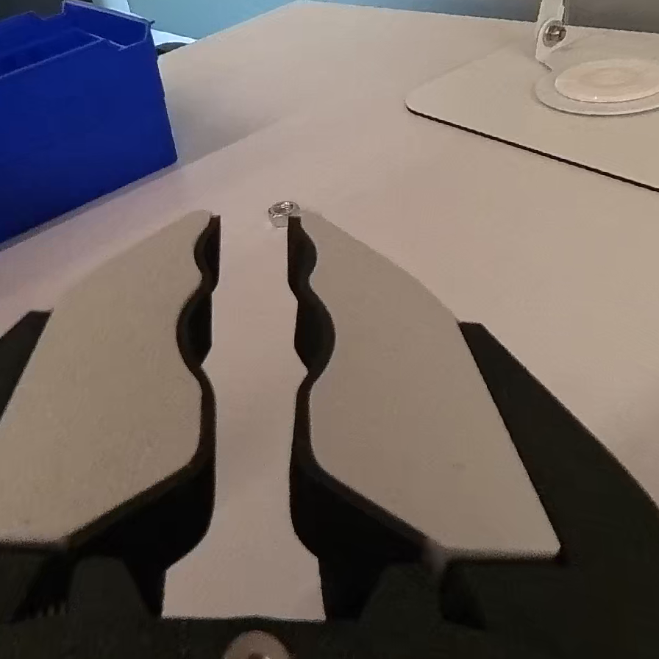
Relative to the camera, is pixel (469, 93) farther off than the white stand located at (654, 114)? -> Yes.
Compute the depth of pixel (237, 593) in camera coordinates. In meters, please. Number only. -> 0.188
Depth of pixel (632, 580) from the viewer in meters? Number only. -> 0.067
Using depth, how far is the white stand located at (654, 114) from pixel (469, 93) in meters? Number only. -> 0.116
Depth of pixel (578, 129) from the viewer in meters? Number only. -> 0.353
